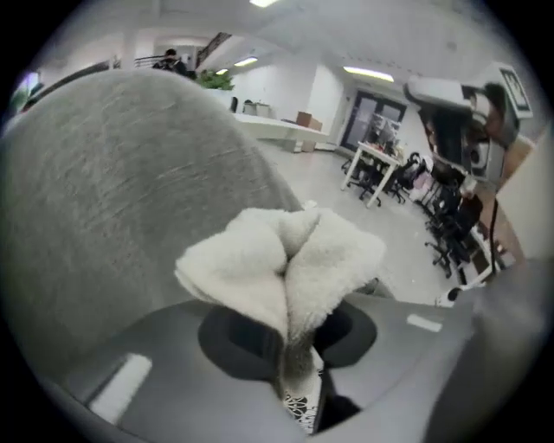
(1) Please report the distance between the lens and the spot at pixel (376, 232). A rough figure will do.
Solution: I'd estimate 136 cm.
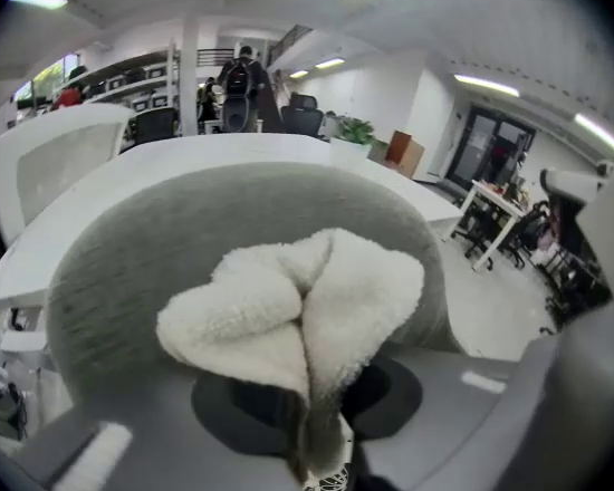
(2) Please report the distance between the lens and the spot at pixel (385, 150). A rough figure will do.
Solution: I'd estimate 299 cm.
